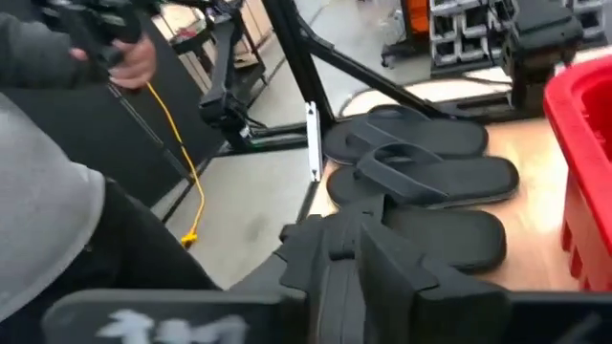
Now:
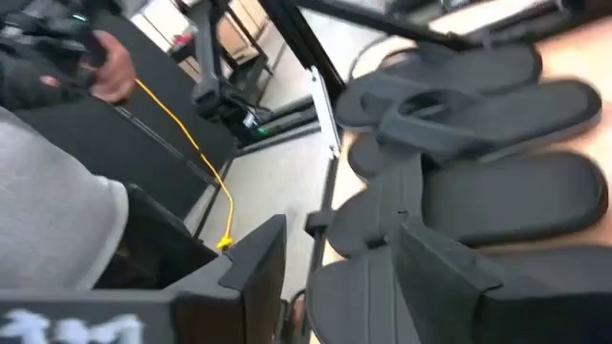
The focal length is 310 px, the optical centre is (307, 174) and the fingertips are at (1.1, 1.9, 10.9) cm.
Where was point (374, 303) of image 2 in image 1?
[328, 302]
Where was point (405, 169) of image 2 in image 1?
[371, 204]
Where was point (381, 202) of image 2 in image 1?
[347, 226]
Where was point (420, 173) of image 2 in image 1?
[381, 209]
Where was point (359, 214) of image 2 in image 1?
[327, 232]
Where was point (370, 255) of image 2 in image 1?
[332, 265]
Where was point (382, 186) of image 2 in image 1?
[351, 214]
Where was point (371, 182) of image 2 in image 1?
[342, 207]
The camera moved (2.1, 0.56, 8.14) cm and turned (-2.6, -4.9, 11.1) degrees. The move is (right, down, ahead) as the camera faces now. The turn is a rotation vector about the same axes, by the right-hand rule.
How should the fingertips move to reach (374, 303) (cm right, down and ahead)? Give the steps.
Match in image 1: (328, 302)
Lens distortion: small
Corrected for the turn = (328, 302) rotated by (2.6, 4.9, -11.1) degrees = (377, 278)
Parallax in y = 278 - 303 = -25 px
Pixels from centre = 278 - 174 = 104 px
Depth = (focal length × move down - pixels from centre × move ahead) / parallax = (310 × 0.56 - 104 × 8.14) / (-25) = (173.6 - 846.56) / (-25) = -672.96 / (-25) = 26.9 cm
Right of the camera = (x - centre x) × depth / focal length = (374 - 307) × 26.9 / 310 = 5.8 cm
Down from the camera = (y - centre y) × depth / focal length = (303 - 174) × 26.9 / 310 = 11.2 cm
Offset = (right, down, depth) - fingertips = (5.8, 11.2, 26.9) - (1.1, 1.9, 10.9) = (4.7, 9.3, 16.0) cm
If I closed now, would that point be between the fingertips? no
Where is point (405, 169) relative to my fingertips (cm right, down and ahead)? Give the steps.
Match in image 1: (371, 204)
Lens distortion: small
Corrected for the turn = (371, 204) rotated by (2.6, 4.9, -11.1) degrees = (402, 175)
Parallax in y = 175 - 169 = 6 px, too small to triangulate
Estimated depth ≈ 33.5 cm
Right of the camera = (x - centre x) × depth / focal length = (405 - 307) × 33.5 / 310 = 10.6 cm
Down from the camera = (y - centre y) × depth / focal length = (169 - 174) × 33.5 / 310 = -0.5 cm
Offset = (right, down, depth) - fingertips = (10.6, -0.5, 33.5) - (1.1, 1.9, 10.9) = (9.5, -2.4, 22.6) cm
If I closed now, would that point be between the fingertips? no
